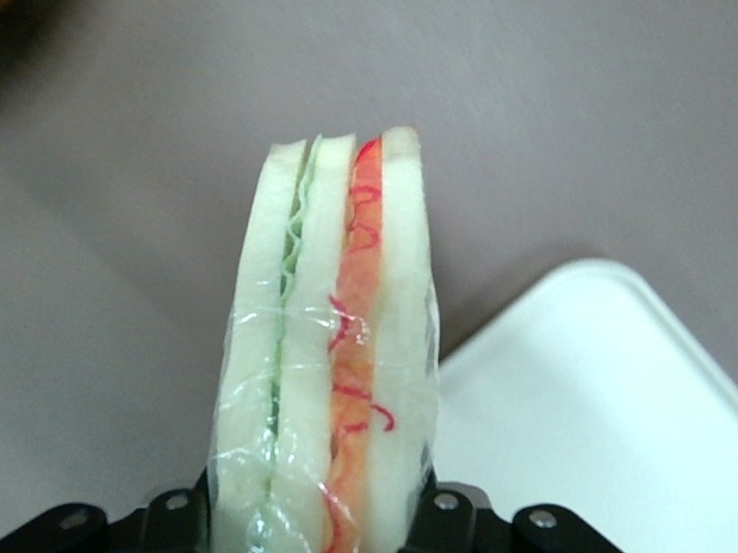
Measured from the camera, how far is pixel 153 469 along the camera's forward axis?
321 mm

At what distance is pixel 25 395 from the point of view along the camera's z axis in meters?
0.32

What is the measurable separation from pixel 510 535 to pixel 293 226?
0.288 feet

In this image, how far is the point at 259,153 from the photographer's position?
10.79 inches

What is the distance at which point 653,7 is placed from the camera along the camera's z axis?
24.5cm

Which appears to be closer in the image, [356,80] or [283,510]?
[283,510]

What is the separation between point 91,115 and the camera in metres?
0.28

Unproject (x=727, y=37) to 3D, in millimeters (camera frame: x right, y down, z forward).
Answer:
(163, -109, 246)

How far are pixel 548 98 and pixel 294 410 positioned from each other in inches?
8.17

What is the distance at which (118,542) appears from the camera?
10.9cm

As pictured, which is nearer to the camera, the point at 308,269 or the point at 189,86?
the point at 308,269

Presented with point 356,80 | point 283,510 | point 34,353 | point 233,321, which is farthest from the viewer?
point 34,353

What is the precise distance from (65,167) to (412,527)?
26.5 cm

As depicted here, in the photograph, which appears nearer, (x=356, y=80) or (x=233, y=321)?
(x=233, y=321)

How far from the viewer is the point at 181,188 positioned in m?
0.28

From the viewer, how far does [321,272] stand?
131 mm

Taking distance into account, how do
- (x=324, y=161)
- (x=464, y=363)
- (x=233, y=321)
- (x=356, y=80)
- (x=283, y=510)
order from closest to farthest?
1. (x=283, y=510)
2. (x=233, y=321)
3. (x=324, y=161)
4. (x=356, y=80)
5. (x=464, y=363)

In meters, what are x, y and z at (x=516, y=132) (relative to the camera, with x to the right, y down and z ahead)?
(0.071, -0.070, 0.262)

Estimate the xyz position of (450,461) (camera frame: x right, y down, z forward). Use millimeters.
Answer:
(45, 104, 303)

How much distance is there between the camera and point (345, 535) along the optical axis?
0.349 ft

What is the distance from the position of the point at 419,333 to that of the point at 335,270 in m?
0.03

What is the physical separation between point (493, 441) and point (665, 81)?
0.656 feet

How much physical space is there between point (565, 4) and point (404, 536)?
0.787ft
